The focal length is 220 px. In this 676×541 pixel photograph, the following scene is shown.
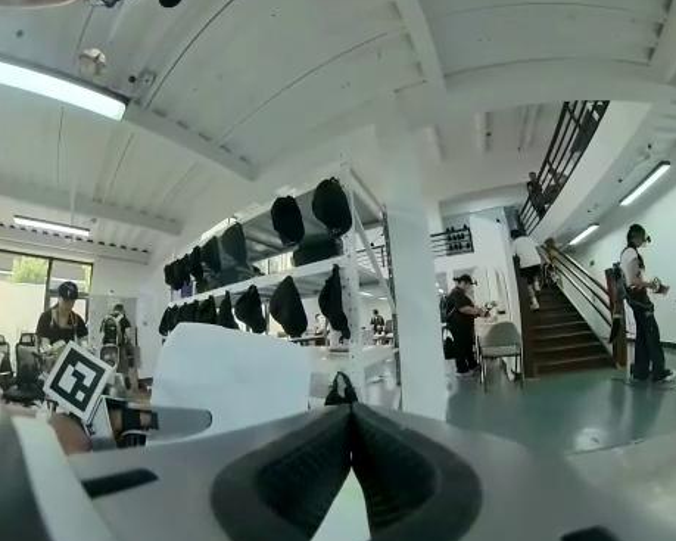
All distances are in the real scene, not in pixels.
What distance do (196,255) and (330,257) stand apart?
1061mm

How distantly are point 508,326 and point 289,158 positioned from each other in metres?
2.71

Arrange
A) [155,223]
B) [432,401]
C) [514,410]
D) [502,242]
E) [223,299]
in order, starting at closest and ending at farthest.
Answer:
1. [432,401]
2. [223,299]
3. [514,410]
4. [502,242]
5. [155,223]

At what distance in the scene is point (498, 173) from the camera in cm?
512.8

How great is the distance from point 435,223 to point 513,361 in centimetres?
467.3

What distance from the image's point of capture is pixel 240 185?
2.32 meters

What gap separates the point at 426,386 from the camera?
102.8cm

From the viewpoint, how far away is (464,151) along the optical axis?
208.72 inches

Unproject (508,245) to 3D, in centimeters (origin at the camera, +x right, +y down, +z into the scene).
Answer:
(216.2, -37.4, 240.8)

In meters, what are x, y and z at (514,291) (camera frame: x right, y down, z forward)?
(2.171, 0.202, 2.274)

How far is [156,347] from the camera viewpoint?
3768 mm

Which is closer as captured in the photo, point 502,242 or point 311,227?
point 311,227

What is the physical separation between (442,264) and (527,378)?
349.3 centimetres

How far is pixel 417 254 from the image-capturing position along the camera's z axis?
47.14 inches

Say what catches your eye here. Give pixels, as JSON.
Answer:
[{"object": "paper", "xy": [230, 375]}]

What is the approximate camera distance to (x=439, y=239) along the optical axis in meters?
5.88

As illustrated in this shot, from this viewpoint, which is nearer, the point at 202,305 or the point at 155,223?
the point at 202,305

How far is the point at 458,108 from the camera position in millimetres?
1312
